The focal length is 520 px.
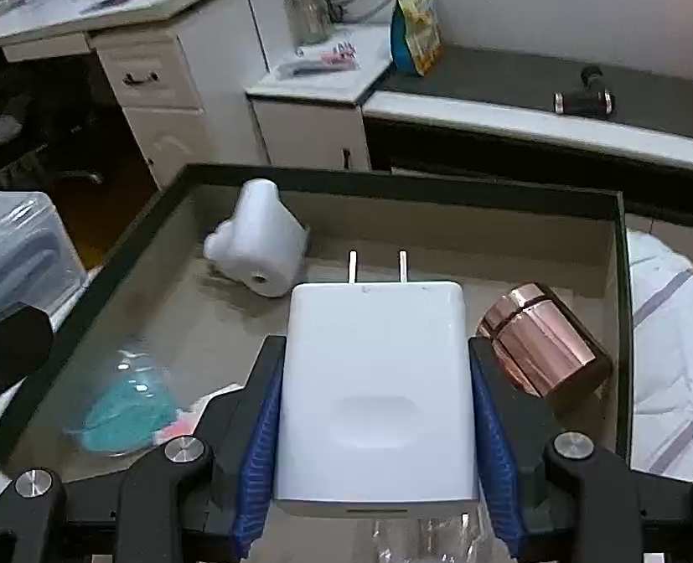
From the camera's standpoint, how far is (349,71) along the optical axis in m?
1.11

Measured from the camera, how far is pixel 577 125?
2.904 feet

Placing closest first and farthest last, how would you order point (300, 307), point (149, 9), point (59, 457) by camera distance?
point (300, 307)
point (59, 457)
point (149, 9)

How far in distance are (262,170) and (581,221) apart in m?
0.20

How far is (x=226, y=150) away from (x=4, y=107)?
3.187 feet

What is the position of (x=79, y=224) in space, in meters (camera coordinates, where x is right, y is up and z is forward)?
(-0.956, 0.182, 1.664)

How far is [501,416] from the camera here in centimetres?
8.7

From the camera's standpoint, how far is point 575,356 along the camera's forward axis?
20.0 cm

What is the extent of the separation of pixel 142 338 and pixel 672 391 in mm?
304

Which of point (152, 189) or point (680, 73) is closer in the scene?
point (680, 73)

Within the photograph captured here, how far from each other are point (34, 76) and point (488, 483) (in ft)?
6.35

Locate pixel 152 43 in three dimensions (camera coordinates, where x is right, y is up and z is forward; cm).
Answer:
(-41.8, 49.1, 95.5)

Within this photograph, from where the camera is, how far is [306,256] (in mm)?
330

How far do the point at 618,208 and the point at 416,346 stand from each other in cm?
18.8

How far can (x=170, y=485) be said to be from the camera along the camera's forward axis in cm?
7.1

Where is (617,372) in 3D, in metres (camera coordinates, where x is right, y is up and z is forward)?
(0.114, -0.041, 0.196)

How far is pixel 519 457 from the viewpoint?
0.08m

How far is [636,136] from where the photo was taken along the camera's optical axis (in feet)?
2.73

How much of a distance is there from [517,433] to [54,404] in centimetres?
25.5

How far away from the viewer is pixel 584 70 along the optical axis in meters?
0.98

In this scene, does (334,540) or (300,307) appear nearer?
(300,307)

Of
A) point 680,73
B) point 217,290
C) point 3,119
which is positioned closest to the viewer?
point 217,290

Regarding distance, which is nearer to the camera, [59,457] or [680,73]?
[59,457]
